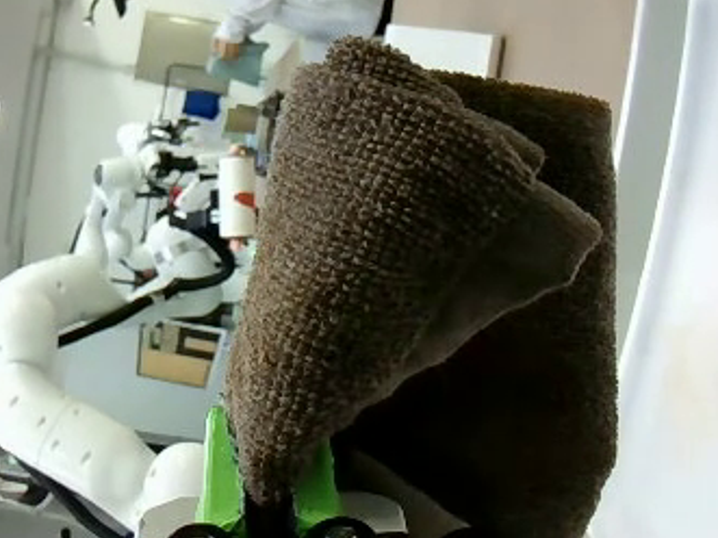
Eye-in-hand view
(1) Depth of the surface at (x=380, y=96) from the viewer in mm? Digits only.
Solution: 111
(2) What depth would a depth sensor at the camera report for the surface at (x=311, y=337) in mm? Digits only.
Solution: 113
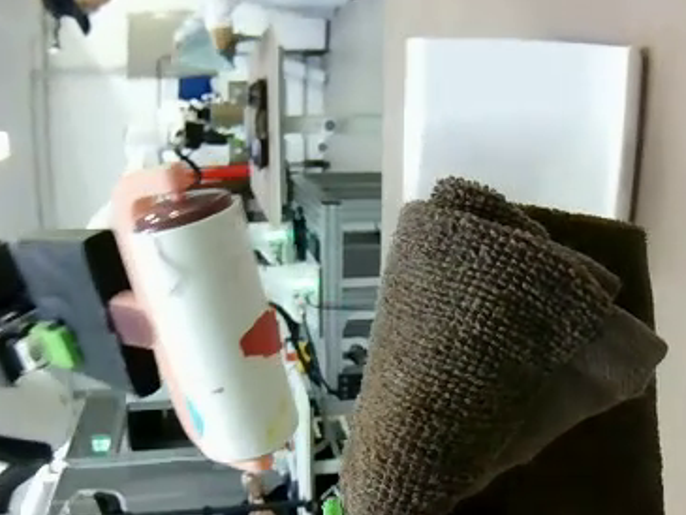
(3) Depth of the surface at (x=329, y=228) from the viewer in mm? Digits only.
Solution: 2065
(4) What depth would a depth sensor at the camera report for the surface at (x=301, y=222) in mm? Digits only.
Solution: 2272
